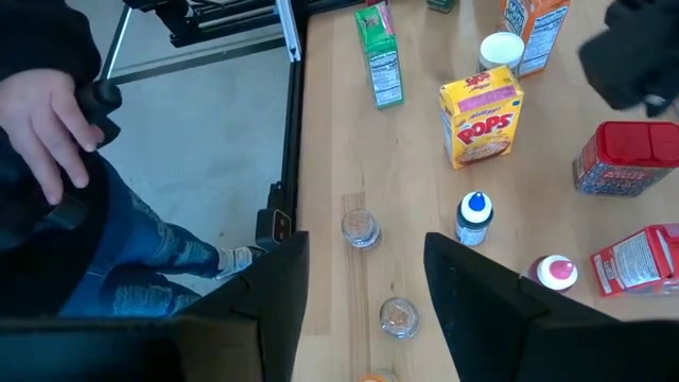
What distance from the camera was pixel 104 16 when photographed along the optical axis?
8.290 ft

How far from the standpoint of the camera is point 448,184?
1.450 ft

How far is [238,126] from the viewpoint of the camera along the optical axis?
1.72m

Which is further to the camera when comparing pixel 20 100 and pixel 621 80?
pixel 20 100

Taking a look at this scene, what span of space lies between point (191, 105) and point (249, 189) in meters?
0.69

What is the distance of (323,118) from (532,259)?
1.131 ft

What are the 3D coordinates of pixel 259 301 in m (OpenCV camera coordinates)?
(-0.014, 0.021, 0.063)

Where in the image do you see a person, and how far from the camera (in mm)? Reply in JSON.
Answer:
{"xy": [44, 117], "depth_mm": 323}

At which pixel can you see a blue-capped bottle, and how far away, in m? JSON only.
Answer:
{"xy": [474, 216], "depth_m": 0.325}

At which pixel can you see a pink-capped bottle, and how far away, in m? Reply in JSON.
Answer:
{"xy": [553, 273], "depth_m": 0.286}

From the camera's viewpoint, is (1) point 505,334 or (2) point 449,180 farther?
(2) point 449,180

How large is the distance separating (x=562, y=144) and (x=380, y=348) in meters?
0.33

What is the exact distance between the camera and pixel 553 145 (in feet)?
1.39

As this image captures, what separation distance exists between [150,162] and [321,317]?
1.70 meters

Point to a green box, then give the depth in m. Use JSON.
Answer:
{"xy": [379, 53], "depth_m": 0.417}

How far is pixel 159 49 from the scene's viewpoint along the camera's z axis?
7.120ft

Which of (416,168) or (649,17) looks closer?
(649,17)

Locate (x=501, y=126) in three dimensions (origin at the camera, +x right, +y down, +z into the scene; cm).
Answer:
(18.1, -6.9, 37.8)

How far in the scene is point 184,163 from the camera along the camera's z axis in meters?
1.72

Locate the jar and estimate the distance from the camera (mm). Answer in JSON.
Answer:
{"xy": [626, 159], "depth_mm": 321}

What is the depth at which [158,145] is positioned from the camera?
1.83 metres

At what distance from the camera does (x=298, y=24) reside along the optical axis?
0.62 m
